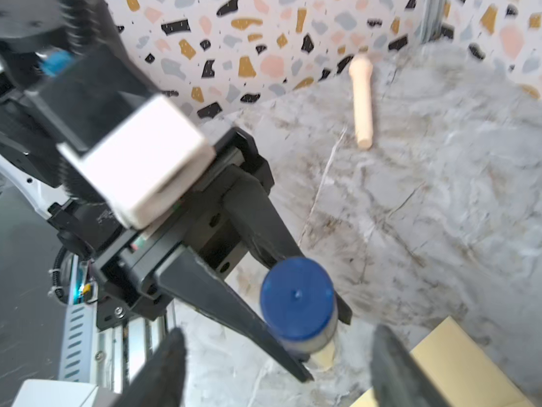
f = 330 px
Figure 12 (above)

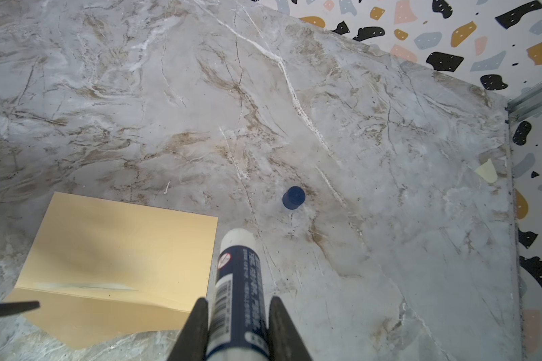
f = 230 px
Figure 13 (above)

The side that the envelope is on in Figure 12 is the right.
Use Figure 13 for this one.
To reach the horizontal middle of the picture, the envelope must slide right.
